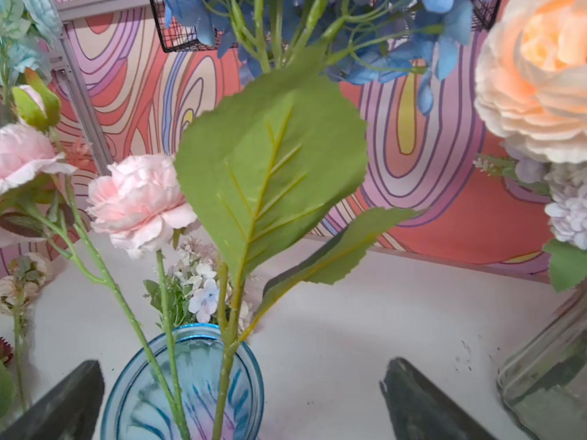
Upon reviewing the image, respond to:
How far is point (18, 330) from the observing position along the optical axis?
1.452 feet

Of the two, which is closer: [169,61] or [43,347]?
[43,347]

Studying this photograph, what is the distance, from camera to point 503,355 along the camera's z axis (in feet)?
1.48

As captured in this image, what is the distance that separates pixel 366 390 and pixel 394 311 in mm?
133

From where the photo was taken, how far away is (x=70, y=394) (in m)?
0.07

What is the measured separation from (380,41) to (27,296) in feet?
2.29

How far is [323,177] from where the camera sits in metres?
0.16

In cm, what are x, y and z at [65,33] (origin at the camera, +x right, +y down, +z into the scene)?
(-52.8, -40.6, 58.6)

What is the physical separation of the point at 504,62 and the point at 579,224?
13.0 cm

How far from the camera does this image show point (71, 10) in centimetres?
53.3

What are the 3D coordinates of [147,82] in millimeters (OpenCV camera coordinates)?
(-332, -294, 609)

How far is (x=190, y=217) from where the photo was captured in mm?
179

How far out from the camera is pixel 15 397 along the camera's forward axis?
1.230 feet

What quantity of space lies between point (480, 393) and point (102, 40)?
87.9 centimetres

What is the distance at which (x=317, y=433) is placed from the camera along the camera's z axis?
367mm

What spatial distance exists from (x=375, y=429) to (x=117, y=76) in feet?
2.57

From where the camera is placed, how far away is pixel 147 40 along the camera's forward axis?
55.7 cm

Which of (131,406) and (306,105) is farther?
(131,406)

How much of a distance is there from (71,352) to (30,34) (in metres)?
0.43

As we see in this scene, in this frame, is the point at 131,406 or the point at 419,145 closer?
the point at 131,406

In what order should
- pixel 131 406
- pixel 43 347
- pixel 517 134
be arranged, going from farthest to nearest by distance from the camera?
pixel 43 347 → pixel 131 406 → pixel 517 134

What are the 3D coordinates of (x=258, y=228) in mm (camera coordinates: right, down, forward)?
(-22, 4, 168)

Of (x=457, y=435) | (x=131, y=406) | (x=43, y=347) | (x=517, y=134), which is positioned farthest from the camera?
(x=43, y=347)
